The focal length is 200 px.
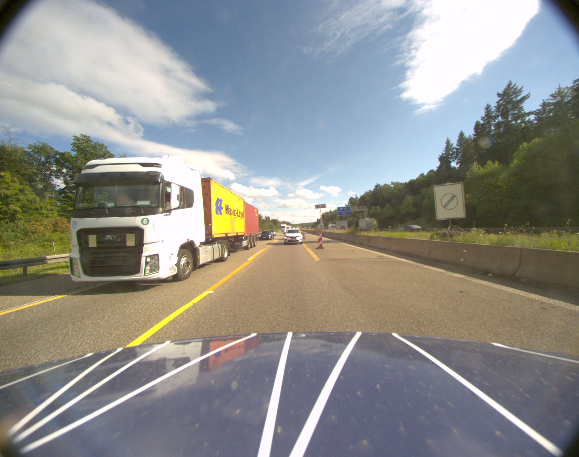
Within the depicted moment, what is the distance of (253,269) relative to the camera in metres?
8.56

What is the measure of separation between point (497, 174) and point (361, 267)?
3405 cm

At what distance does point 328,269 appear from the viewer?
813 cm

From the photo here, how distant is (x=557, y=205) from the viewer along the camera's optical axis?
23285 millimetres

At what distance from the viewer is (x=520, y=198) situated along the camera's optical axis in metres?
23.1

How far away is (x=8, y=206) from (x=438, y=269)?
1703 inches

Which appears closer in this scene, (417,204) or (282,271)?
(282,271)

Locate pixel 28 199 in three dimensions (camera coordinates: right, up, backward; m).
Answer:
(-30.98, 3.67, -24.04)

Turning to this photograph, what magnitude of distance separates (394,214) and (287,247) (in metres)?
50.1

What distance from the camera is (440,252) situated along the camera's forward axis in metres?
9.03

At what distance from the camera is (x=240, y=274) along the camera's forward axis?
764 centimetres

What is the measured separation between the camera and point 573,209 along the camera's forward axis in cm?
1943

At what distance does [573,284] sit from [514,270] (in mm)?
1225

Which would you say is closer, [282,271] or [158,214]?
[158,214]

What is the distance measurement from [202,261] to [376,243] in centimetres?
1218

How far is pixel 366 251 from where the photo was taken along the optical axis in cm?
1331

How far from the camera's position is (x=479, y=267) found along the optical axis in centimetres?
662

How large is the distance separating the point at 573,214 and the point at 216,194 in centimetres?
3470

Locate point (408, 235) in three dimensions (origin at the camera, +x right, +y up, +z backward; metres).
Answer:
(6.72, -0.29, -11.57)

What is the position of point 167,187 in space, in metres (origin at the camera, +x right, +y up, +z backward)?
(-3.44, 1.19, -5.68)

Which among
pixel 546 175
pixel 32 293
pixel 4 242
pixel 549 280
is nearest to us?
pixel 549 280

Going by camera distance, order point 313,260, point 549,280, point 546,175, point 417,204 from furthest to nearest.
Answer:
1. point 417,204
2. point 546,175
3. point 313,260
4. point 549,280

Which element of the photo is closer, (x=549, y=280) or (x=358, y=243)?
(x=549, y=280)
